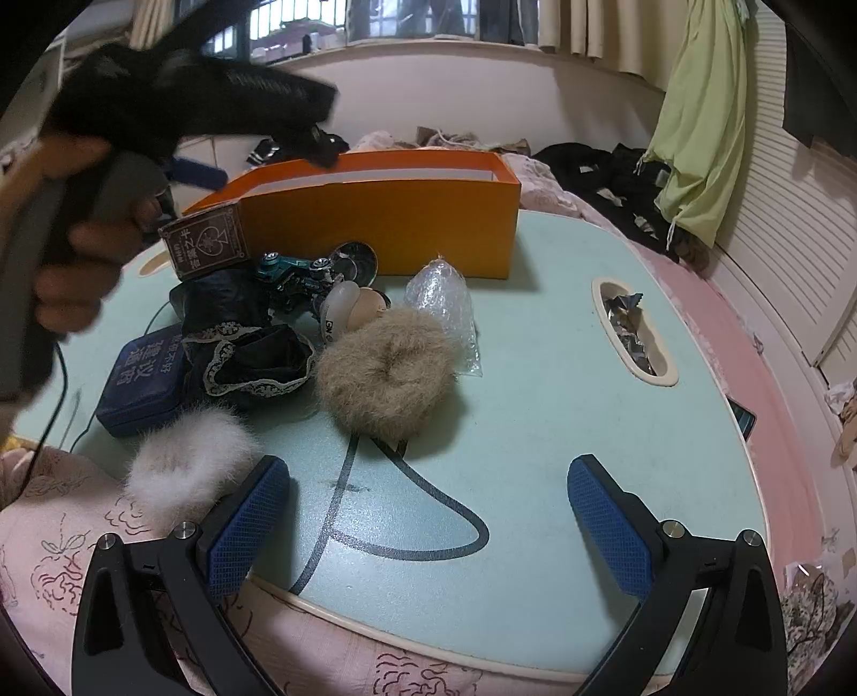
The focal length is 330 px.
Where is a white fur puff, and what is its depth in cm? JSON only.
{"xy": [187, 460], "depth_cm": 8.5}
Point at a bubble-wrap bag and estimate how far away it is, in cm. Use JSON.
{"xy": [444, 300], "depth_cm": 14.9}
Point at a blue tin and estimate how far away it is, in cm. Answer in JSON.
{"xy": [144, 375], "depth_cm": 12.2}
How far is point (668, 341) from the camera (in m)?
0.17
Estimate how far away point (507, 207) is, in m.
0.18
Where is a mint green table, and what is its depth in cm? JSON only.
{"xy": [562, 428], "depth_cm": 13.1}
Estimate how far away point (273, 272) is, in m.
0.18
